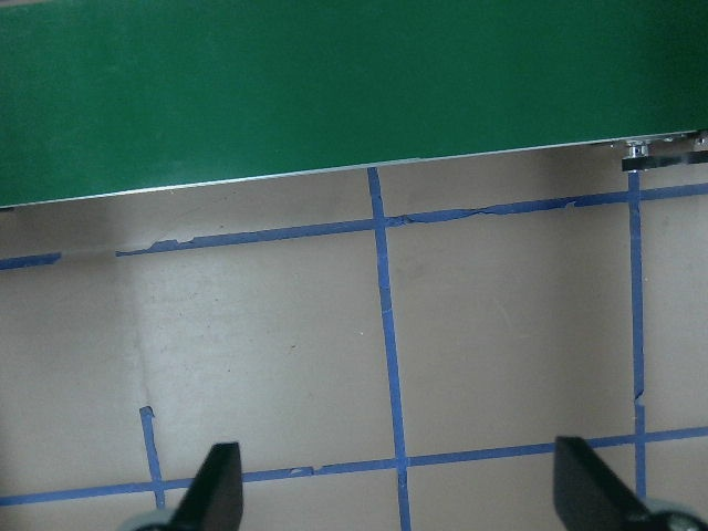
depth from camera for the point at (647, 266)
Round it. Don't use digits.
nineteen inches
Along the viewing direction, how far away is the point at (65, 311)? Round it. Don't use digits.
nineteen inches
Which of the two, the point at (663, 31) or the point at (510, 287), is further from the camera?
the point at (510, 287)
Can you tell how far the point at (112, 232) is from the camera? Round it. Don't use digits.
nineteen inches
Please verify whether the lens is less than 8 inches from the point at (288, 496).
no
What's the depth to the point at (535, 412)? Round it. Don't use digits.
twenty inches
